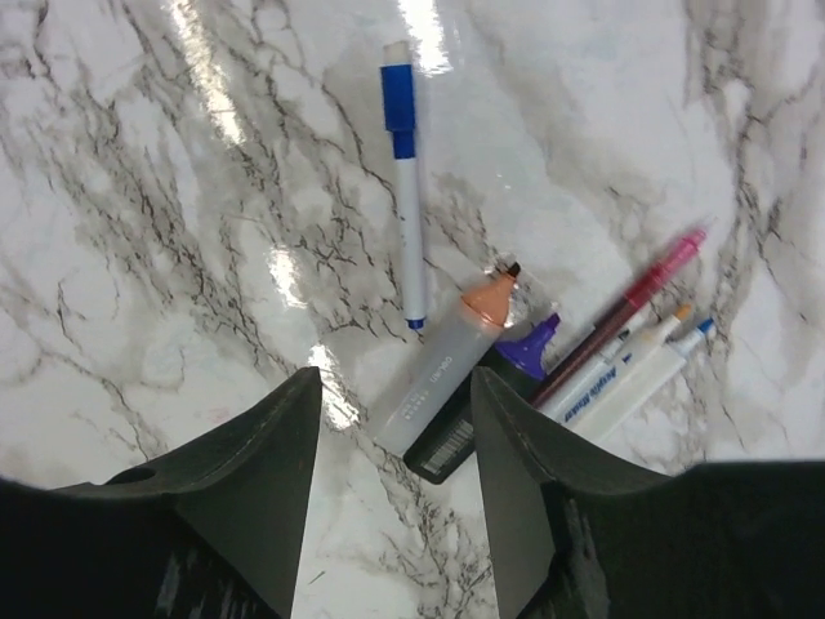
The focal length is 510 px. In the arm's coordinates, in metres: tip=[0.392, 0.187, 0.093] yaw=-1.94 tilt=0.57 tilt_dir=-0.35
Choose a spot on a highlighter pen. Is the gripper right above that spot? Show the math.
Highlighter pen: pixel (468, 332)
Where the gripper would land: (403, 308)
Gap right in the picture ≈ 0.027 m
Gap up in the picture ≈ -0.009 m
Picture right, in the arm's axes = (cos(yaw), sin(yaw)) = (cos(-1.94), sin(-1.94)) = (-0.361, -0.933)
Picture up, in the arm's axes = (-sin(yaw), cos(yaw)) = (0.933, -0.361)
Move = gap right * picture right + gap up * picture up = 0.027 * (-0.361, -0.933) + (-0.009) * (0.933, -0.361) = (-0.018, -0.022) m
Target = tip + move = (0.392, 0.187) + (-0.018, -0.022) = (0.374, 0.165) m
Length of the move = sqrt((-0.018)^2 + (-0.022)^2) = 0.028 m
Lined up (within 0.02 m)? 0.028 >= 0.02, so no
